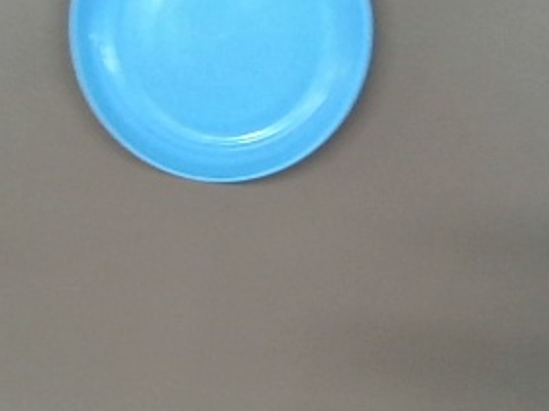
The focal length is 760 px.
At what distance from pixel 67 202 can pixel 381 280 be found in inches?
9.39

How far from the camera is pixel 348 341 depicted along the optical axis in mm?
574

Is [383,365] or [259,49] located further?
[383,365]

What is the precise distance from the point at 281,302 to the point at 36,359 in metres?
0.199

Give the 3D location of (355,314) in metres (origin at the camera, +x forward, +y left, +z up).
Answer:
(0.569, -0.060, -0.081)

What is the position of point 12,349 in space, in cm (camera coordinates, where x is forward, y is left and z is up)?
(58.6, 20.6, -11.3)

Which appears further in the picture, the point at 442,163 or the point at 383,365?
the point at 383,365

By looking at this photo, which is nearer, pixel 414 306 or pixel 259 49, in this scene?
pixel 259 49

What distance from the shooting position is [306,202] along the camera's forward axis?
0.550m

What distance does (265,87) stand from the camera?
0.526 metres

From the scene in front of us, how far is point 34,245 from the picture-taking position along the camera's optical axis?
1.853 ft

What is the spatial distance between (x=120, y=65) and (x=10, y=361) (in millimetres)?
251

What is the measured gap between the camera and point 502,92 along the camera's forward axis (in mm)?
527

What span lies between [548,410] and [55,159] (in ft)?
1.355

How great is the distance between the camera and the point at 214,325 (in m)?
0.575

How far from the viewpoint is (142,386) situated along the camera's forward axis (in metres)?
0.590

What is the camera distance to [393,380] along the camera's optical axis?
58.0 cm

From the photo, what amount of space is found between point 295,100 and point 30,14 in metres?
0.195

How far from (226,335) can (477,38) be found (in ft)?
0.920

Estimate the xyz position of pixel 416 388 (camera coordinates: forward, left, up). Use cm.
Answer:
(58.1, -10.7, -13.9)

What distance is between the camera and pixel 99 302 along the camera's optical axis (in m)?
0.574
